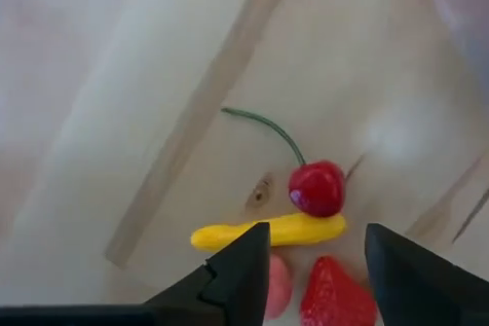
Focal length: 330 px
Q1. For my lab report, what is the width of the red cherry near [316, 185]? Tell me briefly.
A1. Best guess: 2.2 cm.

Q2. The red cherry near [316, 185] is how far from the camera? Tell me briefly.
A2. Maybe 13.1 cm.

